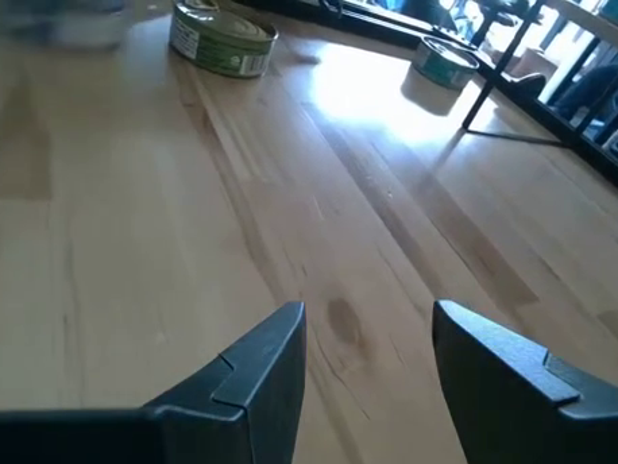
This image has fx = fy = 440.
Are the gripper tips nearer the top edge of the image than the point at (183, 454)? Yes.
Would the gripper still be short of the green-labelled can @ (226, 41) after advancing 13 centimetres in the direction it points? yes
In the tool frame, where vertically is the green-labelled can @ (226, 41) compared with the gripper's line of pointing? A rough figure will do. Approximately 8 centimetres up.
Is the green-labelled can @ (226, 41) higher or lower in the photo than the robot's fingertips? In the photo, the green-labelled can @ (226, 41) appears higher than the robot's fingertips.
